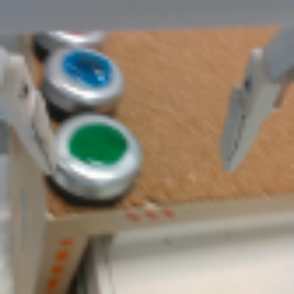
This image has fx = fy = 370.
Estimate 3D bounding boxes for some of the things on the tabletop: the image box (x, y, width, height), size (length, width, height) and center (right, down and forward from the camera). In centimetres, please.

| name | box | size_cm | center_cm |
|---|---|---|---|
| round silver button | [52, 116, 92, 87] | [6.2, 6.0, 3.7] | [-3.9, 1.2, 27.9] |
| round silver button | [42, 49, 80, 63] | [6.4, 5.6, 4.2] | [-5.6, -4.9, 32.1] |

